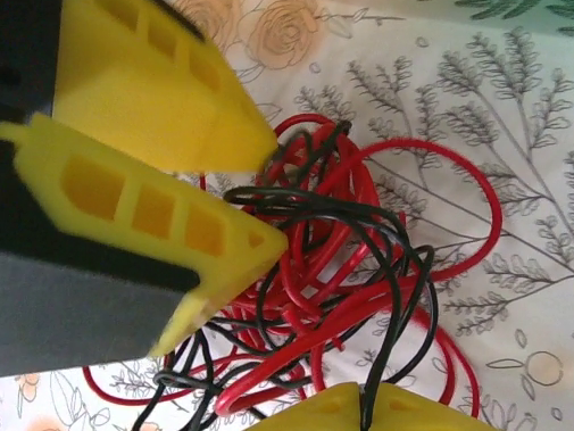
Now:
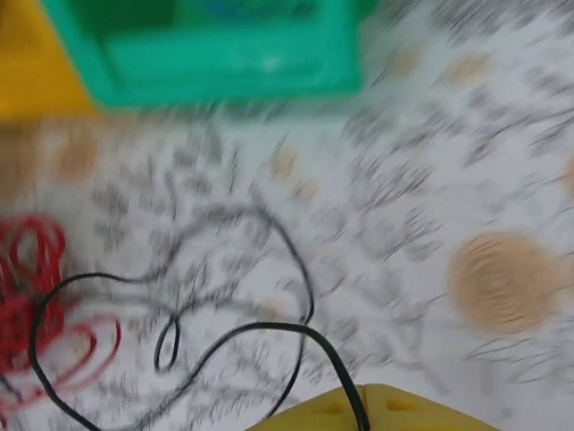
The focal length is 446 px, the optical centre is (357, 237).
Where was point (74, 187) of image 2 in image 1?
[278, 75]
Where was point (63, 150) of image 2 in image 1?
[271, 16]
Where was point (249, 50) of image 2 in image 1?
out of view
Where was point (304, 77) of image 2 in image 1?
out of view
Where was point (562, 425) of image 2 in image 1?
out of view
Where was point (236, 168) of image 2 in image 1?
[551, 115]
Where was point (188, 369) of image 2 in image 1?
hidden
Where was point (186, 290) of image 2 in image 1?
hidden
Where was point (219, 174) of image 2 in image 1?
[517, 116]
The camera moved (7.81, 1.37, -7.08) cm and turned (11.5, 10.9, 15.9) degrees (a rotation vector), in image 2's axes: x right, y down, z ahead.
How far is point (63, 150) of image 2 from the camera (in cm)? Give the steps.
In image 1: (271, 16)
Lens distortion: small
Corrected for the turn = (271, 16) rotated by (-11.5, -10.9, -15.9) degrees = (143, 150)
Parallax in x = 143 - 63 = 80 px
Pixels from centre = 143 - 357 = -214 px
Depth = (focal length · move right - pixels from centre · move ahead) / parallax = (446 · 7.81 - (-214) · (-7.08)) / 80 = (3483.26 - 1515.12) / 80 = 1968.14 / 80 = 24.6 cm
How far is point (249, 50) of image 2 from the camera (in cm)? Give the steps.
In image 1: out of view, so can't triangulate
Depth ≈ 17.0 cm
